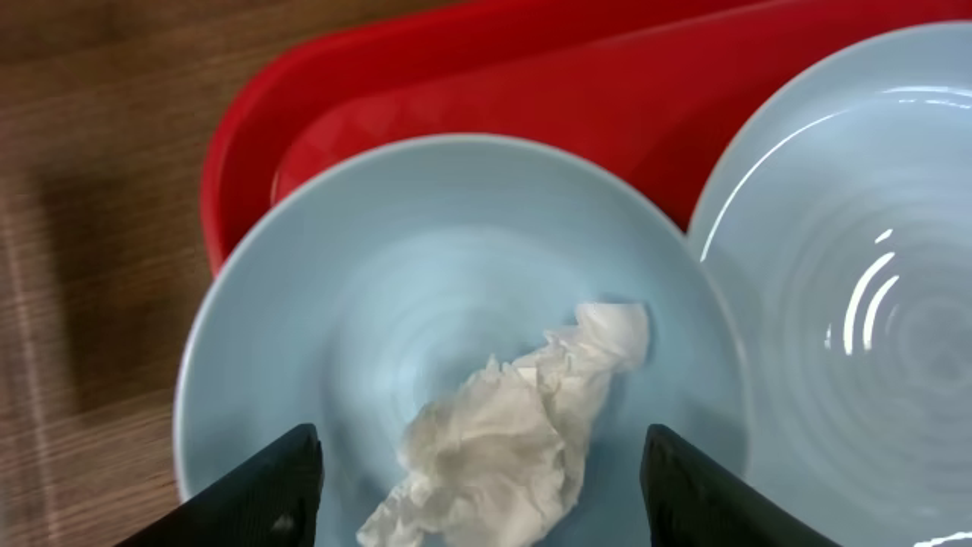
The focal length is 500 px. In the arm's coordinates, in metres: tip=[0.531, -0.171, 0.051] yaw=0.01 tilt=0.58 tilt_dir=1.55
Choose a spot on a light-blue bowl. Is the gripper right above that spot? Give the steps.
Light-blue bowl: pixel (433, 252)
Going straight down, the gripper lands at: (480, 423)
Error right in the picture ≈ -0.015 m
Error up in the picture ≈ 0.047 m
Picture right, in the arm's axes = (cos(yaw), sin(yaw)) = (cos(0.01), sin(0.01)) = (1.000, 0.010)
Picture up, in the arm's axes = (-sin(yaw), cos(yaw)) = (-0.010, 1.000)
Move = error right × picture right + error up × picture up = -0.015 × (1.000, 0.010) + 0.047 × (-0.010, 1.000) = (-0.015, 0.047) m
Target = tip + move = (0.531, -0.171) + (-0.015, 0.047) = (0.516, -0.124) m
Length of the move = √((-0.015)² + 0.047²) = 0.049 m
Lined up (within 0.02 m)? 0.049 ≥ 0.02, so no
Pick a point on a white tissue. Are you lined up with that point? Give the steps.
White tissue: pixel (497, 439)
Going straight down, the gripper lands at: (480, 423)
Error right in the picture ≈ 0.004 m
Error up in the picture ≈ -0.003 m
Picture right, in the arm's axes = (cos(yaw), sin(yaw)) = (cos(0.01), sin(0.01)) = (1.000, 0.010)
Picture up, in the arm's axes = (-sin(yaw), cos(yaw)) = (-0.010, 1.000)
Move = error right × picture right + error up × picture up = 0.004 × (1.000, 0.010) + (-0.003) × (-0.010, 1.000) = (0.004, -0.003) m
Target = tip + move = (0.531, -0.171) + (0.004, -0.003) = (0.535, -0.174) m
Length of the move = √(0.004² + (-0.003)²) = 0.005 m
Lined up (within 0.02 m)? 0.005 < 0.02, so yes
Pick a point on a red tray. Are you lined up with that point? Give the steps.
Red tray: pixel (640, 99)
Going straight down, the gripper lands at: (480, 423)
Error right in the picture ≈ 0.053 m
Error up in the picture ≈ 0.101 m
Picture right, in the arm's axes = (cos(yaw), sin(yaw)) = (cos(0.01), sin(0.01)) = (1.000, 0.010)
Picture up, in the arm's axes = (-sin(yaw), cos(yaw)) = (-0.010, 1.000)
Move = error right × picture right + error up × picture up = 0.053 × (1.000, 0.010) + 0.101 × (-0.010, 1.000) = (0.052, 0.102) m
Target = tip + move = (0.531, -0.171) + (0.052, 0.102) = (0.583, -0.069) m
Length of the move = √(0.052² + 0.102²) = 0.114 m
Lined up (within 0.02 m)? 0.114 ≥ 0.02, so no
